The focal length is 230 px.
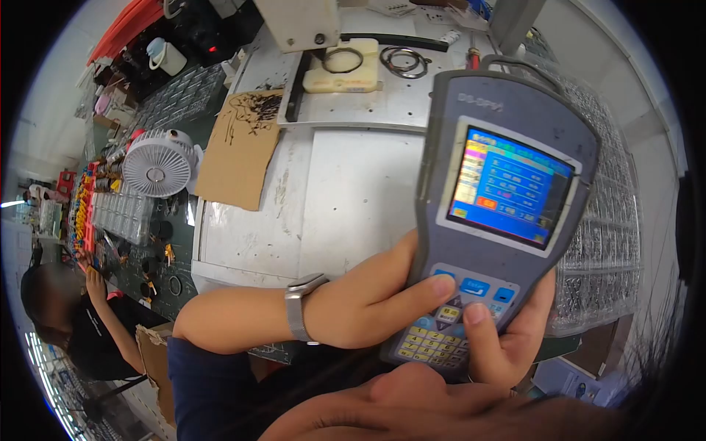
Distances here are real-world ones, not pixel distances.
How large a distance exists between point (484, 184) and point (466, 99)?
0.04m

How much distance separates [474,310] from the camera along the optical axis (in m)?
0.12

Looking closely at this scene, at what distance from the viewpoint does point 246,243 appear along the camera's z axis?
24.6 cm

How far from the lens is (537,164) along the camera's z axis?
0.269 feet

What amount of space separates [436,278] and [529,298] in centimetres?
7.1

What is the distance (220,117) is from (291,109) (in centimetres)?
14.8

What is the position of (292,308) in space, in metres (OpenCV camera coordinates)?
(-0.041, 0.059, 0.156)

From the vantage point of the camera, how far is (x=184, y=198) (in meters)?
0.41

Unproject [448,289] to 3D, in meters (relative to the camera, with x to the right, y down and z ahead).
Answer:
(0.060, 0.036, 0.122)

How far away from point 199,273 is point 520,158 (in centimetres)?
34.4

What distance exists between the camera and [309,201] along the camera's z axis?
22.0cm

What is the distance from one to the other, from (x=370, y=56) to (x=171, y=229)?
0.54 meters

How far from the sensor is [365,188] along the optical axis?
0.21m

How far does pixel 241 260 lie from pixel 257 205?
2.67 inches

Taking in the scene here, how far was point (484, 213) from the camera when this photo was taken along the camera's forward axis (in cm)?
10.6

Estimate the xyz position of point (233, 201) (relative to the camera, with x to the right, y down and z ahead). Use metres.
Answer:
(-0.139, -0.034, 0.251)

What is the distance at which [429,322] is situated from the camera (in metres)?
0.15

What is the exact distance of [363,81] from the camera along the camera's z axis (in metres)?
0.20
